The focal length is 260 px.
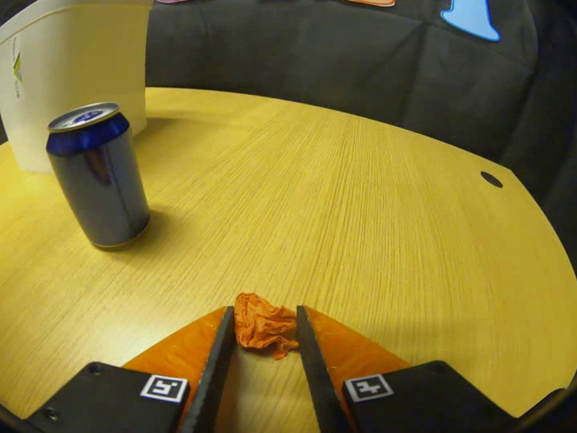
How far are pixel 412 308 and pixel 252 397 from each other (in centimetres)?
14.0

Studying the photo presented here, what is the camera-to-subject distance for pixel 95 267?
16.5cm

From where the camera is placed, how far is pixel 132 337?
129 millimetres

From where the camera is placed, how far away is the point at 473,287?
20.4 centimetres

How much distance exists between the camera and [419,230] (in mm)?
258

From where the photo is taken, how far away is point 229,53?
22.97 inches

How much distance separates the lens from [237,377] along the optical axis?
122 mm

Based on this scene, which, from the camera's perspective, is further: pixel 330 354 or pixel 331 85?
pixel 331 85

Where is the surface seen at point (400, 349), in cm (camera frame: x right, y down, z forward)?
(8.1, 10.3, 15.1)

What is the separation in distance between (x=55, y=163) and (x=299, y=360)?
0.21 m

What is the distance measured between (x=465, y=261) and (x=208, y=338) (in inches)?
10.28

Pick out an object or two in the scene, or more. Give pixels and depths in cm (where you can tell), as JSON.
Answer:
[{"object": "orange crumpled paper", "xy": [262, 329], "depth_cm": 13.0}, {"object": "wooden table", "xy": [366, 187], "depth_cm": 30.9}, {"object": "bin", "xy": [69, 59]}, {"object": "blue pop can", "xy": [97, 175], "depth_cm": 13.8}]

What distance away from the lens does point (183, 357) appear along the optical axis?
87 mm

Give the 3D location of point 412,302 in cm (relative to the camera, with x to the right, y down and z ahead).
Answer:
(10.2, 7.6, 18.5)

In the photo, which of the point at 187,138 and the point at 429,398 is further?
the point at 187,138

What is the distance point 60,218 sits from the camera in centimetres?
19.7

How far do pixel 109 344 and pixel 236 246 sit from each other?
0.13 meters

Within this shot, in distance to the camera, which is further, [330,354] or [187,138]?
[187,138]
